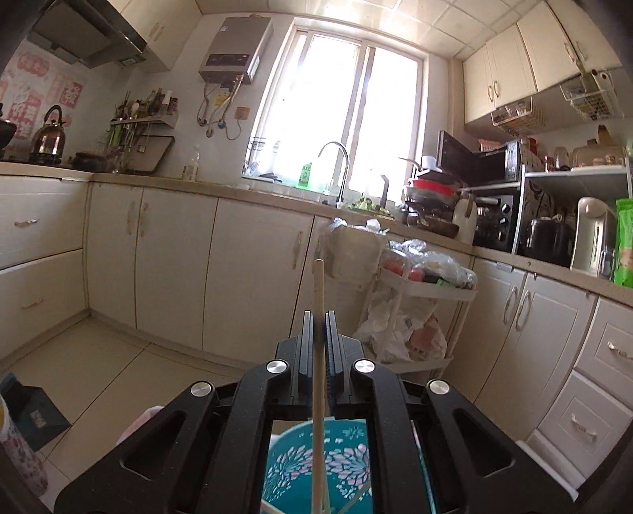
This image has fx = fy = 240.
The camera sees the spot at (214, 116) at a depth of 1.245 m.
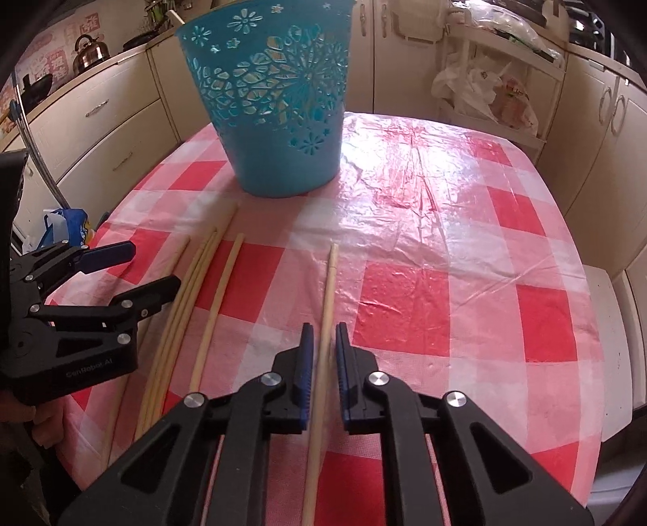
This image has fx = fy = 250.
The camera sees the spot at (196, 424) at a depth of 0.055 m.
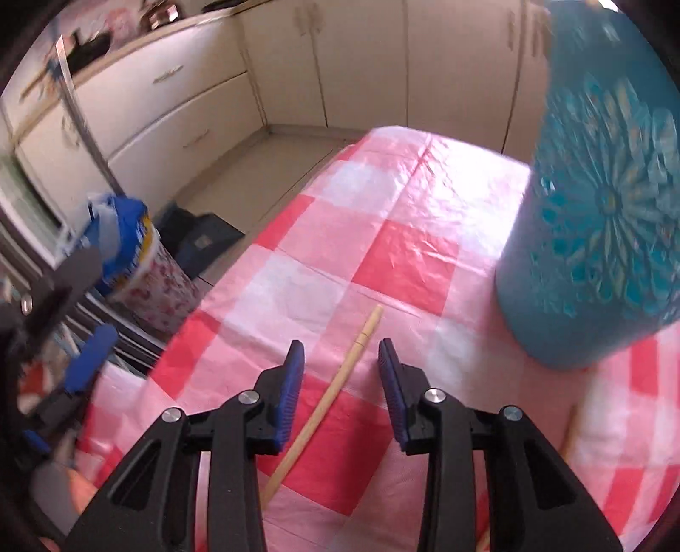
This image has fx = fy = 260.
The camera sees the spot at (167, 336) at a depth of 0.590 m.
